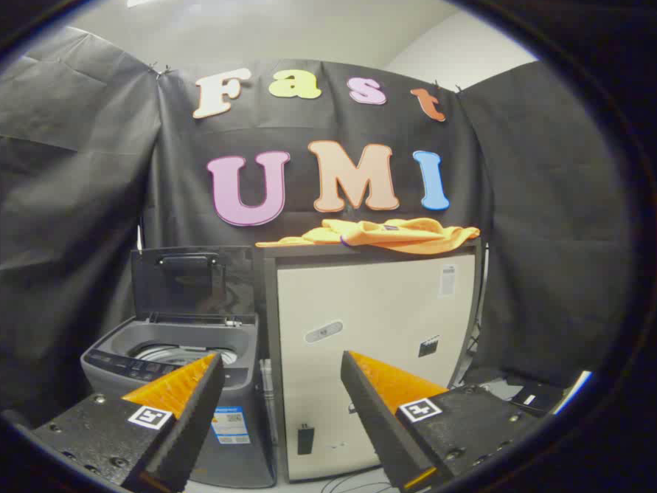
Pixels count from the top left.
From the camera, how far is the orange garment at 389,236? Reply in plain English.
Roughly 31.8 centimetres.
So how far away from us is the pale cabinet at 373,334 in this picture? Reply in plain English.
About 34.1 centimetres.
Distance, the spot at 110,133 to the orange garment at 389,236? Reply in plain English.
~88.6 centimetres
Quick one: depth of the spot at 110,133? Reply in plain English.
Close to 45.5 centimetres.
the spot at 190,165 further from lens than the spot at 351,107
No.
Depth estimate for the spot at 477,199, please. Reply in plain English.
It's 97.9 centimetres away.
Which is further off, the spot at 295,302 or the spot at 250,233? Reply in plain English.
Probably the spot at 250,233.
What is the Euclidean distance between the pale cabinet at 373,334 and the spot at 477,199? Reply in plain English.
~99.9 centimetres
